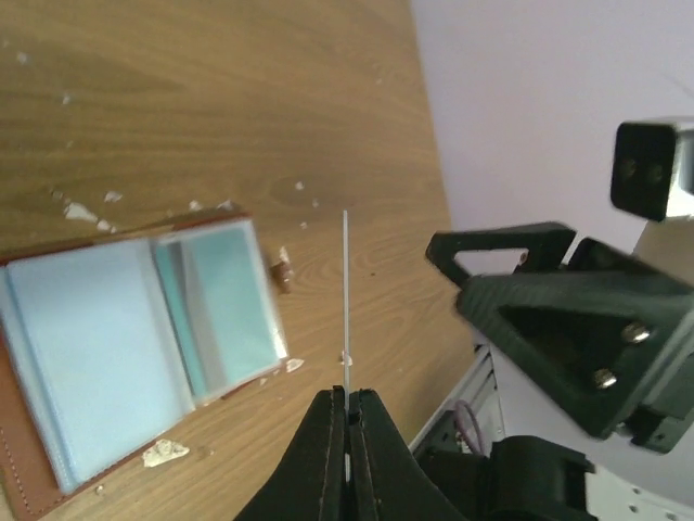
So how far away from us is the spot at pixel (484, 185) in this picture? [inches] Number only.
25.3
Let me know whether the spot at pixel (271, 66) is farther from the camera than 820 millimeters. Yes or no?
No
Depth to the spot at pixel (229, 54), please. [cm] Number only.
29.3
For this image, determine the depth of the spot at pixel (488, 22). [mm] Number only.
606
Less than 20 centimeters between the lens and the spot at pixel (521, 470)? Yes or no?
No
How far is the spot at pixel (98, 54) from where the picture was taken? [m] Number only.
0.215
